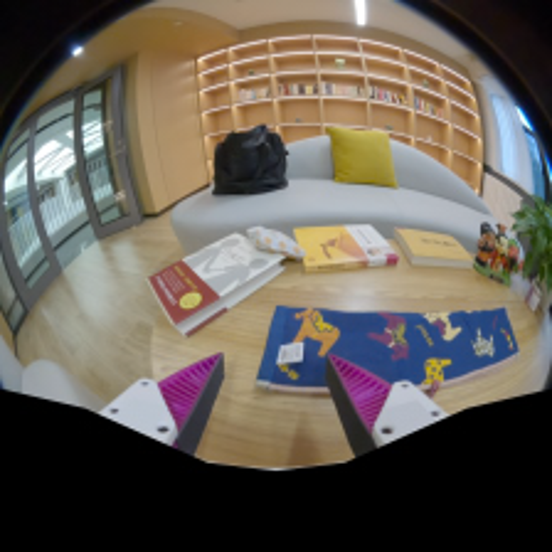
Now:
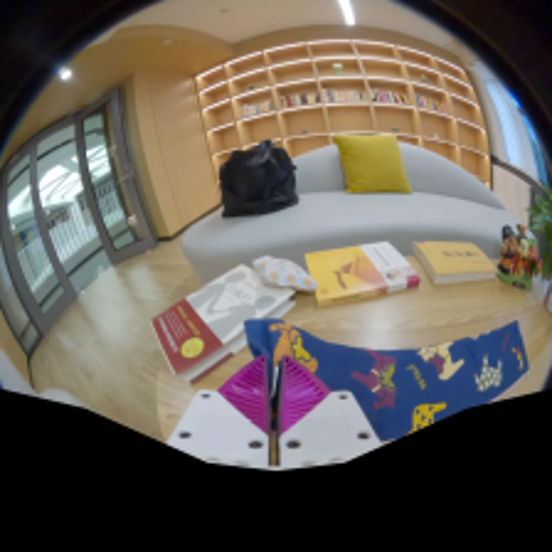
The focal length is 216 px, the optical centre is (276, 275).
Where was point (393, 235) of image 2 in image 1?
[376, 221]
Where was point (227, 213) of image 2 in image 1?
[218, 191]
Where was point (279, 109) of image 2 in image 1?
[276, 96]
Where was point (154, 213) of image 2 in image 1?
[142, 189]
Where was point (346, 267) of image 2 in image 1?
[331, 241]
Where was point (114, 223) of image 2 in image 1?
[101, 198]
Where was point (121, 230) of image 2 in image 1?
[108, 205]
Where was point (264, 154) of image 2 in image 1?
[259, 137]
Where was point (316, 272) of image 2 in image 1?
[304, 243]
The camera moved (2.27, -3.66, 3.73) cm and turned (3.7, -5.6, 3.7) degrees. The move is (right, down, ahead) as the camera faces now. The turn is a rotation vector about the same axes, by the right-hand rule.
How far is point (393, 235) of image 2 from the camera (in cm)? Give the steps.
In image 1: (376, 221)
Lens distortion: too large to triangulate
Estimated depth ≈ 70.9 cm
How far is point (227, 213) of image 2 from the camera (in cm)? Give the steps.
In image 1: (218, 191)
Lens distortion: too large to triangulate
Estimated depth ≈ 101.5 cm
